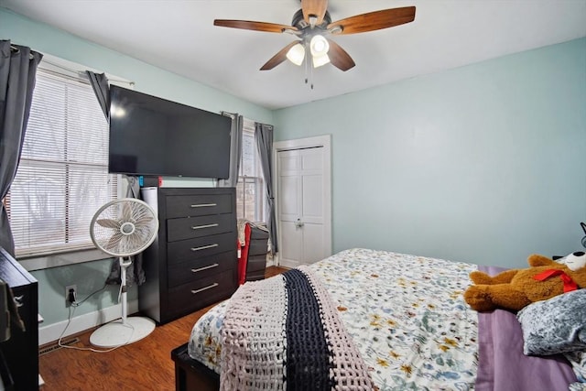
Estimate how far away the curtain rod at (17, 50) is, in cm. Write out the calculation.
Edge pixels: (10, 46), (34, 57)
Actual size ≈ 18.3 cm
Apparent size = sqrt((34 - 10)^2 + (57 - 46)^2) = 26 px
Focal length ≈ 260 px
Depth = focal length * actual size / apparent size = 260 * 18.3 / 26 = 183.0 cm
